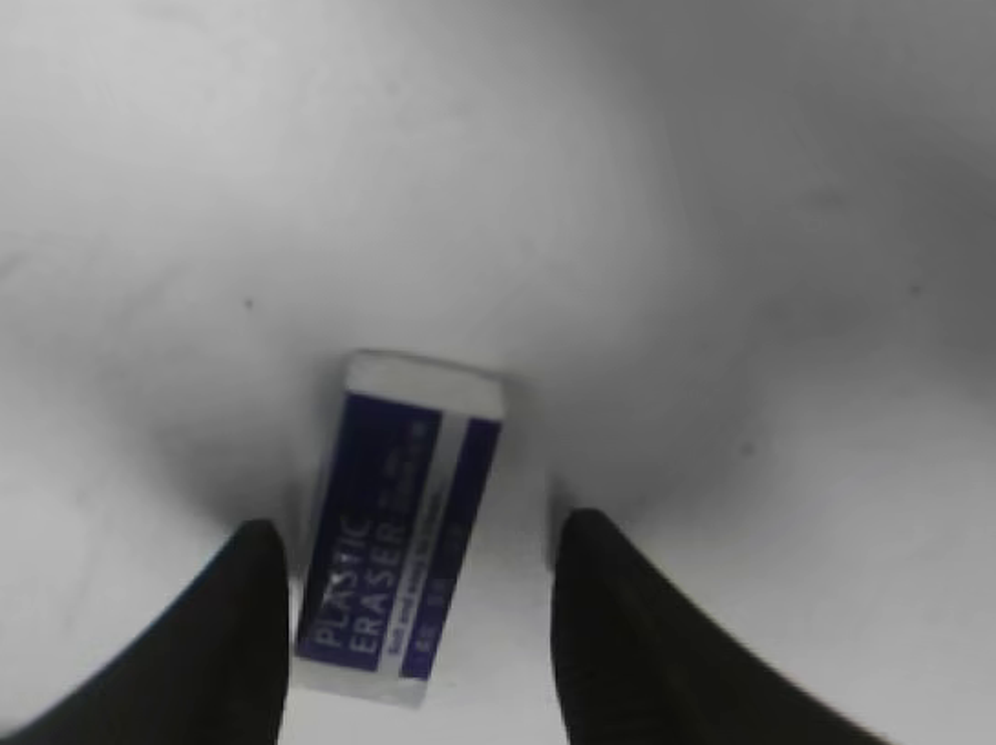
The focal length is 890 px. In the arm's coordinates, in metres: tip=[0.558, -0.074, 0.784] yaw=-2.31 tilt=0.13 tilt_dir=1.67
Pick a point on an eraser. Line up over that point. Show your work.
Eraser: pixel (401, 550)
Spot straight below the gripper: (423, 587)
Gap right in the image ≈ -0.003 m
Gap up in the image ≈ 0.011 m
Image right, in the arm's axes = (cos(yaw), sin(yaw)) = (cos(-2.31), sin(-2.31)) = (-0.674, -0.739)
Image up, in the arm's axes = (-sin(yaw), cos(yaw)) = (0.739, -0.674)
Move = gap right × image right + gap up × image up = -0.003 × (-0.674, -0.739) + 0.011 × (0.739, -0.674) = (0.010, -0.005) m
Target = tip + move = (0.558, -0.074) + (0.010, -0.005) = (0.568, -0.079) m
Distance to move = √(0.010² + (-0.005)²) = 0.011 m
Lined up already (within 0.02 m)? 0.011 < 0.02, so yes
